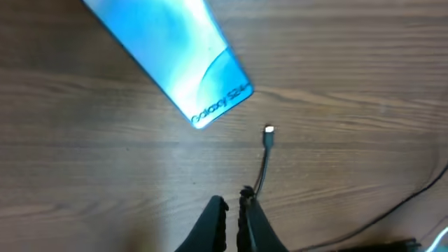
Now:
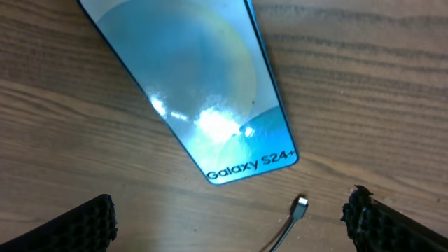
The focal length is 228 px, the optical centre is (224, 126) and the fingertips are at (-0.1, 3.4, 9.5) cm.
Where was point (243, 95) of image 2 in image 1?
[200, 43]
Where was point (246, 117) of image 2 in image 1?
[207, 62]
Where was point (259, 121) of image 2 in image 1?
[217, 63]
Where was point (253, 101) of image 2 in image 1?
[209, 48]
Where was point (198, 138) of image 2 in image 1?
[178, 87]
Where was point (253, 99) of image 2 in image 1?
[209, 46]
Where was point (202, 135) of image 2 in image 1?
[180, 83]
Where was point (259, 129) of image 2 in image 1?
[219, 70]
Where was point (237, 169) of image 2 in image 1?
[212, 108]
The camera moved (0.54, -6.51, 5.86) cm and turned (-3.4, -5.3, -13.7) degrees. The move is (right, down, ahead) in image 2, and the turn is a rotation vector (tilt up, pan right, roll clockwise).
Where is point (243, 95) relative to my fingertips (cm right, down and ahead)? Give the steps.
In image 1: (200, 43)
Lens distortion: small
Corrected for the turn = (200, 43) rotated by (3.4, 5.3, 13.7) degrees = (243, 27)
Shift in y = 27 - 95 = -68 px
Pixels from centre = 27 - 126 = -99 px
Depth = (focal length * move down - pixels from centre * move ahead) / shift = (228 * (-6.51) - (-99) * 5.86) / (-68) = (-1484.28 - (-580.14)) / (-68) = -904.14 / (-68) = 13.3 cm
Right of the camera = (x - centre x) * depth / focal length = (243 - 224) * 13.3 / 228 = 1.1 cm
Down from the camera = (y - centre y) * depth / focal length = (95 - 126) * 13.3 / 228 = -1.8 cm
Offset = (right, down, depth) - fingertips = (1.1, -1.8, 13.3) - (-0.1, 3.4, 9.5) = (1.2, -5.2, 3.8) cm
Is that point where the fingertips would close? no
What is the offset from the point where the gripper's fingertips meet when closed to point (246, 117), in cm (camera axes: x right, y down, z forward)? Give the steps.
In image 1: (207, 62)
Lens distortion: small
Corrected for the turn = (207, 62) rotated by (3.4, 5.3, 13.7) degrees = (245, 47)
Shift in y = 47 - 117 = -70 px
Pixels from centre = 47 - 126 = -79 px
Depth = (focal length * move down - pixels from centre * move ahead) / shift = (228 * (-6.51) - (-79) * 5.86) / (-70) = (-1484.28 - (-462.94)) / (-70) = -1021.34 / (-70) = 14.6 cm
Right of the camera = (x - centre x) * depth / focal length = (246 - 224) * 14.6 / 228 = 1.4 cm
Down from the camera = (y - centre y) * depth / focal length = (117 - 126) * 14.6 / 228 = -0.6 cm
Offset = (right, down, depth) - fingertips = (1.4, -0.6, 14.6) - (-0.1, 3.4, 9.5) = (1.5, -4.0, 5.1) cm
Is that point where the fingertips would close? no
